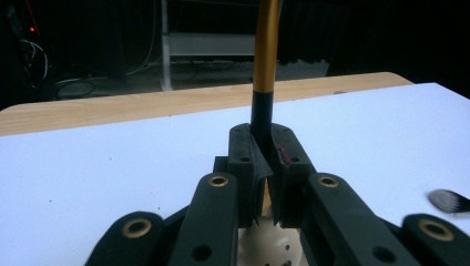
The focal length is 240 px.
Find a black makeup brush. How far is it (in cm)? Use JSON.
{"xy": [449, 202], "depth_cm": 24.1}
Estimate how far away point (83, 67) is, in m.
1.454
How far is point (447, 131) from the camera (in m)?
0.378
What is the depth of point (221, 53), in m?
1.654
